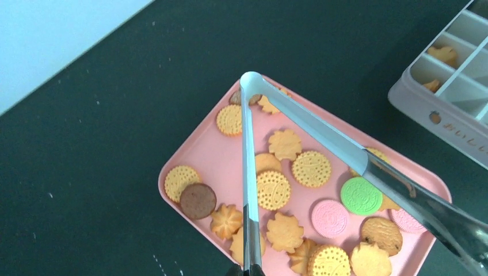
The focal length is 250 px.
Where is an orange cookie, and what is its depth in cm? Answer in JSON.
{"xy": [285, 141], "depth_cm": 32.3}
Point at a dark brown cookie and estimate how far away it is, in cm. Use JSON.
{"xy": [197, 198], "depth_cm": 30.1}
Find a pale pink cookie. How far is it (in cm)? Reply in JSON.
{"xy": [329, 212], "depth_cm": 29.4}
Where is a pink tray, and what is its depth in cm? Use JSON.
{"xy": [209, 152], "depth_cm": 34.5}
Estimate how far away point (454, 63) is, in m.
0.309
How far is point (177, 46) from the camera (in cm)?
42.2
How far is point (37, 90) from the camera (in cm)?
43.3
